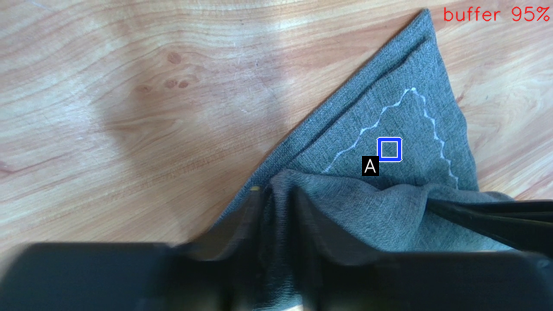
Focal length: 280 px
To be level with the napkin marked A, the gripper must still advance 4.2 cm.
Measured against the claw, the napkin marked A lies right.
